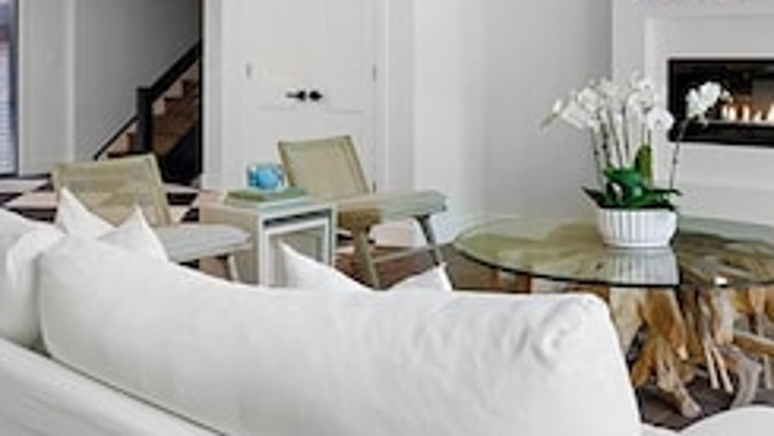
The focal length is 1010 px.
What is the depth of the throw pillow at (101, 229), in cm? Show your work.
Opposite edges: (54, 220), (165, 249)
True size ≈ 26.2 cm
Size in the image = √((165 - 54)² + (249 - 220)²) = 115 px
Distance from the camera = focal length · true size / size in the image = 1010 · 26.2 / 115 = 230.1 cm
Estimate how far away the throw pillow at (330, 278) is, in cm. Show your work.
Opposite edges: (278, 264), (453, 287)
True size ≈ 31.2 cm
Size in the image = √((453 - 278)² + (287 - 264)²) = 177 px
Distance from the camera = focal length · true size / size in the image = 1010 · 31.2 / 177 = 178.0 cm
